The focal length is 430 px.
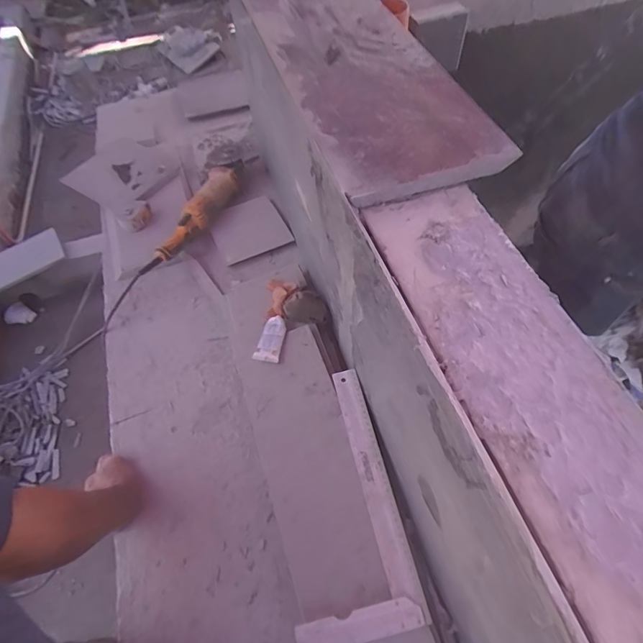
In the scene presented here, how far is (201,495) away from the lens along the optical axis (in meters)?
0.724

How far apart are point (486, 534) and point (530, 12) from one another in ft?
3.687

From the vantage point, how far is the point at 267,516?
69.0 cm

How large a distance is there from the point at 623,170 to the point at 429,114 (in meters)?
0.464

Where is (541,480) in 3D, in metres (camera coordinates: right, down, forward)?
(0.165, 0.119, 0.322)

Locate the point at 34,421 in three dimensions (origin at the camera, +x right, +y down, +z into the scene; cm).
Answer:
(-110.2, 38.6, 165.0)

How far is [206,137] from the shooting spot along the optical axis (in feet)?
3.946

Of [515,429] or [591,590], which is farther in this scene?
[515,429]

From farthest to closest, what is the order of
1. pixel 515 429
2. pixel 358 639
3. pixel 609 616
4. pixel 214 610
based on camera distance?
pixel 214 610
pixel 358 639
pixel 515 429
pixel 609 616

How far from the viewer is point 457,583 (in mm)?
478

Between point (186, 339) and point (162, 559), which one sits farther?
point (186, 339)

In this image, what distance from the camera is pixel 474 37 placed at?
0.956 meters

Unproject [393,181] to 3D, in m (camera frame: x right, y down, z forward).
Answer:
(0.081, -0.157, 0.481)

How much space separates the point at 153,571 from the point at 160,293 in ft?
1.817

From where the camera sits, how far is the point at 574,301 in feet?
2.916

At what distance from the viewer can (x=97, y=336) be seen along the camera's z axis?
6.105 ft

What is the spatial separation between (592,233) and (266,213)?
739 millimetres

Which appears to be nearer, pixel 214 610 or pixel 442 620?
pixel 442 620

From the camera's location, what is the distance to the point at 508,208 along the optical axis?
5.243ft

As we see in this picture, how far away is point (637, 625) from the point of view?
274mm

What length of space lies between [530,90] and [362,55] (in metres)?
0.743

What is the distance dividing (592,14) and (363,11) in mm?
650

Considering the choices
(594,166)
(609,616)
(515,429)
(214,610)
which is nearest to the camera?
(609,616)
